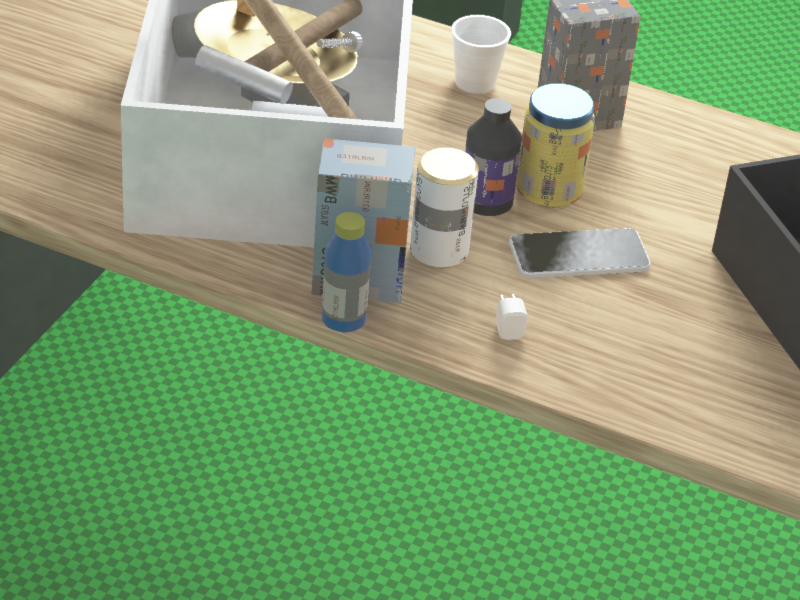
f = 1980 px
Where along the depth axis is the jar at <555, 145>, counting from the camera?
1) 0.69 m
2) 4.04 m
3) 1.24 m
4) 2.24 m

4

What is the distance between the camera and the spot at pixel <178, 299>?
1) 1.59 m
2) 3.12 m
3) 0.81 m

2

What is the distance between the camera and the bottle at <494, 157>?
1) 3.29 m
2) 2.23 m

2

What distance is the bolt at <344, 42> from the camera at?
1) 4.42 m
2) 2.31 m
3) 8.46 m

2

